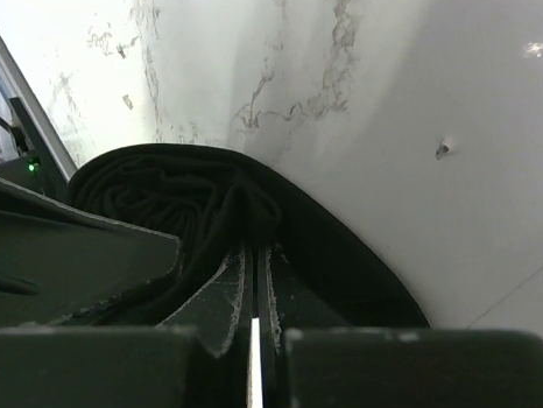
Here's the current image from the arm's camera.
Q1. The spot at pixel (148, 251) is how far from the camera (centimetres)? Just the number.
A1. 12.2

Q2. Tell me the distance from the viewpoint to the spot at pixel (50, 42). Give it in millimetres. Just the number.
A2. 296

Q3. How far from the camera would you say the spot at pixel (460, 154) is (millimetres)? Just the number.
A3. 87

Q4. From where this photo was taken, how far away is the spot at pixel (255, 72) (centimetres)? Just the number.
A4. 12.9

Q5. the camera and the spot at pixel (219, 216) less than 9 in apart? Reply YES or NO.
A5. YES

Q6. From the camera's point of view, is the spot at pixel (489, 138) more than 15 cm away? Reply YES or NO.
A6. NO

